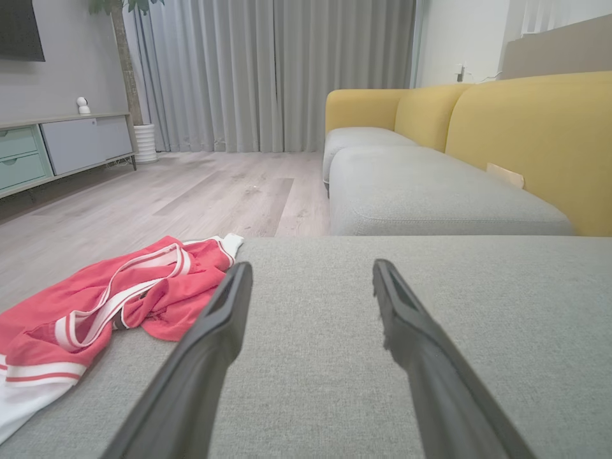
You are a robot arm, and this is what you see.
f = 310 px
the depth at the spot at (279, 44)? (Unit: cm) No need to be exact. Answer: 353cm
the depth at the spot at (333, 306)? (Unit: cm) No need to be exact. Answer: 34cm
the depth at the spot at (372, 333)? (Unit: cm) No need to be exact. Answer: 30cm
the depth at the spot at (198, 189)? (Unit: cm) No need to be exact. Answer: 229cm
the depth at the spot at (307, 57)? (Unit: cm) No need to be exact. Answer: 357cm
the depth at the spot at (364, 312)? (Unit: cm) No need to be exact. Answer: 33cm
